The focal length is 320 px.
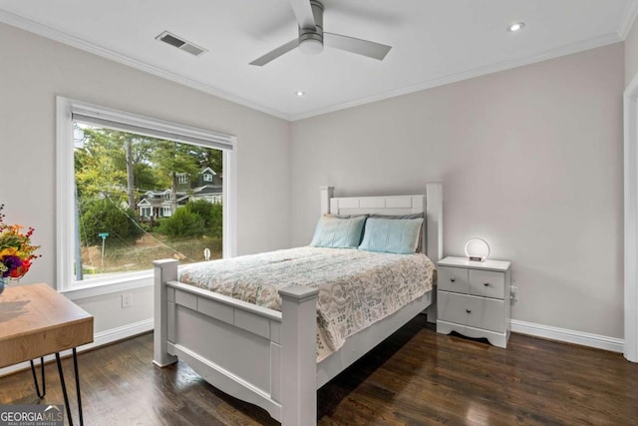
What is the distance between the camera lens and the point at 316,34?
209cm

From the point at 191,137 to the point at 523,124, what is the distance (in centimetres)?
337

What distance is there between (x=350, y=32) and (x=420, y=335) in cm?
275

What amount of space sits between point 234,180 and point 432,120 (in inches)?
96.2

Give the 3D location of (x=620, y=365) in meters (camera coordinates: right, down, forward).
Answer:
(2.25, 1.14, 2.36)

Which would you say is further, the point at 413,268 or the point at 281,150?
the point at 281,150

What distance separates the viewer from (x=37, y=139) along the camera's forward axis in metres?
2.46

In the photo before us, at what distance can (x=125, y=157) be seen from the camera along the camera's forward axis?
3.13 metres

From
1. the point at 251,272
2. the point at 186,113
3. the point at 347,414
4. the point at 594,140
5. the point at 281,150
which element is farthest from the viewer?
the point at 281,150

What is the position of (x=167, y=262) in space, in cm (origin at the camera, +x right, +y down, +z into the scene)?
(-115, 38, 240)

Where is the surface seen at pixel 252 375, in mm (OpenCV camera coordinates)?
(-373, 913, 1777)

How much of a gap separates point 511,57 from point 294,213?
10.5ft

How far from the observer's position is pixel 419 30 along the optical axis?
2.50 m

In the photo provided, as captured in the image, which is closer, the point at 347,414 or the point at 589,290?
the point at 347,414

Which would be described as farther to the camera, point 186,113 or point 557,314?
point 186,113

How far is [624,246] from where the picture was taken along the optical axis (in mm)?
2496

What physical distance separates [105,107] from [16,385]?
220 cm

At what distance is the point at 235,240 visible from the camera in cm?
397

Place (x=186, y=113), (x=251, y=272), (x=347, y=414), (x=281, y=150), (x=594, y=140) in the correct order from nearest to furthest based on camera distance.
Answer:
(x=347, y=414)
(x=251, y=272)
(x=594, y=140)
(x=186, y=113)
(x=281, y=150)

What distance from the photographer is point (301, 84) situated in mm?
3582

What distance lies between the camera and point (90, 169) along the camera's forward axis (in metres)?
2.87

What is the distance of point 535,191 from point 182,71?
362 cm

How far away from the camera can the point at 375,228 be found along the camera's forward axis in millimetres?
3424
